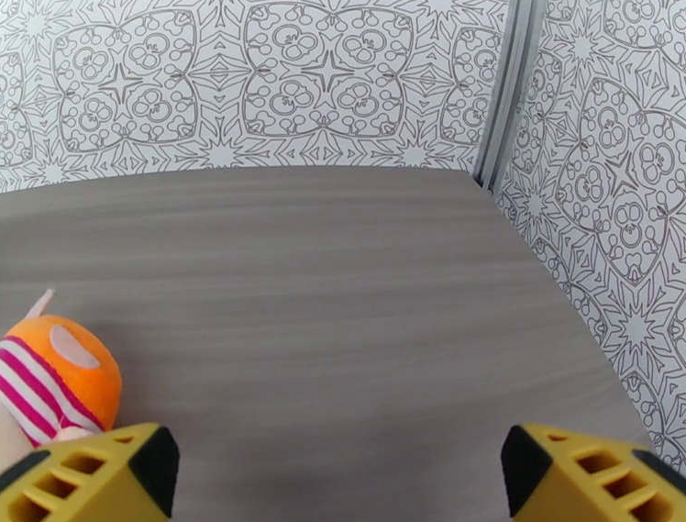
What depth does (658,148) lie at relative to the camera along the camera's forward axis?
24.1 centimetres

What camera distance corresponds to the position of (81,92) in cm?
34.1

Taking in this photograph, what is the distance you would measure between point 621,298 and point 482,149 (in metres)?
0.287

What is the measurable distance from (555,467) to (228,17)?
44.7cm

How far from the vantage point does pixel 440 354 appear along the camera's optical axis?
24.1 centimetres

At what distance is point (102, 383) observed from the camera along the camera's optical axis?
0.144 metres

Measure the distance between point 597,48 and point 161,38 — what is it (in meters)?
0.476

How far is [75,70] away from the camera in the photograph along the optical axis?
0.321 m

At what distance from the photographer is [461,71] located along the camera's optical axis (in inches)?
16.81

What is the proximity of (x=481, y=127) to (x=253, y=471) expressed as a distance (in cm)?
48.8

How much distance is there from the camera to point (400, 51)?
401 mm

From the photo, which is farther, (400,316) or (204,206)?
(204,206)

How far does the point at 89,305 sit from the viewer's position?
23.8 cm

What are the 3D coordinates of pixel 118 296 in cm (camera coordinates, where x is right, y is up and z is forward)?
(-16.7, -2.6, 24.9)

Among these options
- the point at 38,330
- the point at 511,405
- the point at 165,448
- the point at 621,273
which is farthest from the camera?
the point at 621,273

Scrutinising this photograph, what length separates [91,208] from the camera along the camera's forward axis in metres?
0.335

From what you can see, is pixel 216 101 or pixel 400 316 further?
pixel 216 101

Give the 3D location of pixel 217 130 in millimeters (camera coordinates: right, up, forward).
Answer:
(-147, 153, 419)

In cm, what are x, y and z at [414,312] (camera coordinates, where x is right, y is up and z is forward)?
(5.0, -3.6, 27.0)

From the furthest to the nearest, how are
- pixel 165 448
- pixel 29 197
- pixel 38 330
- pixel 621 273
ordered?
pixel 29 197 > pixel 621 273 > pixel 38 330 > pixel 165 448

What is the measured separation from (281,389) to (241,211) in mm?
192

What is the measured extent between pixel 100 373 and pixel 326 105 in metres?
0.380
